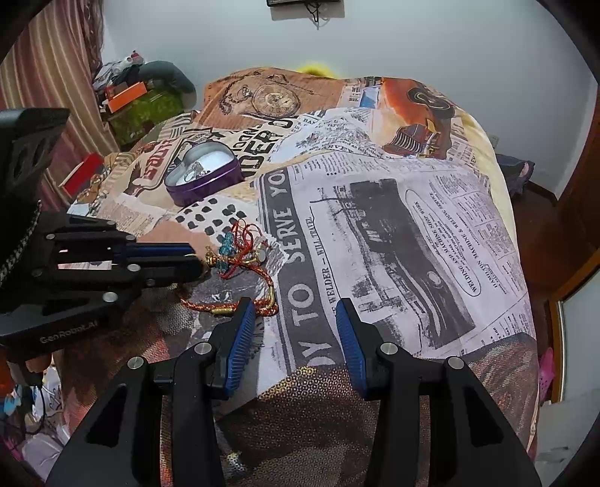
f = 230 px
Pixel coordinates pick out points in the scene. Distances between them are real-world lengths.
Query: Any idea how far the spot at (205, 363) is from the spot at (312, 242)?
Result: 11.8 centimeters
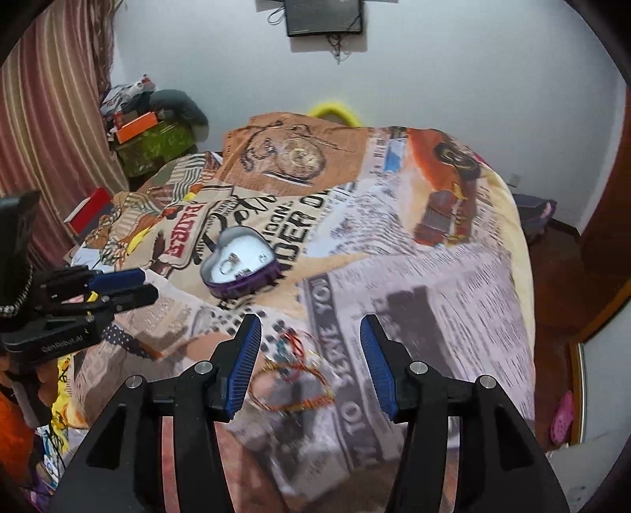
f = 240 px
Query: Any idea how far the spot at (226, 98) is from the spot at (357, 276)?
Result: 159.5 centimeters
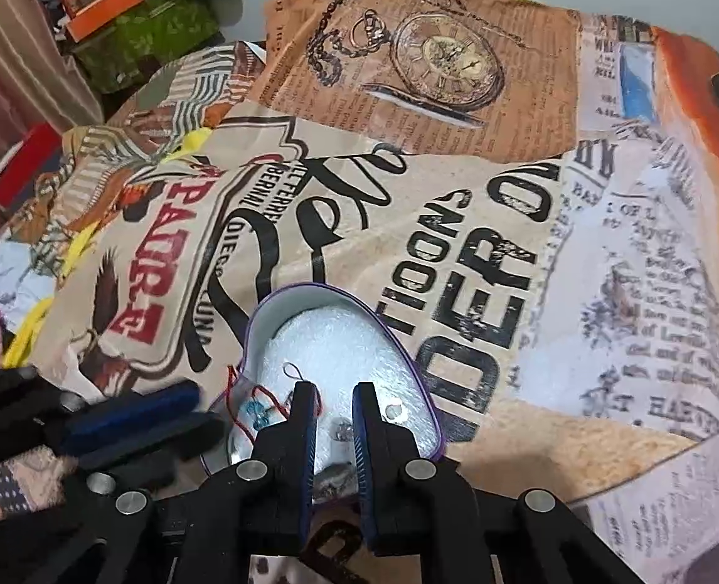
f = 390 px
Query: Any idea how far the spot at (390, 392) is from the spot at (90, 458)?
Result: 11.6 centimeters
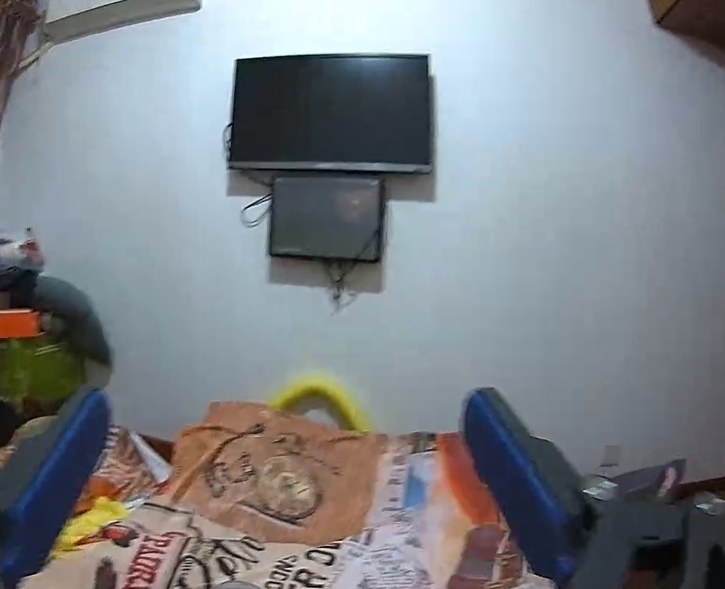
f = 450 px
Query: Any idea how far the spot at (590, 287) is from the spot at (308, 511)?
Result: 130.4 centimeters
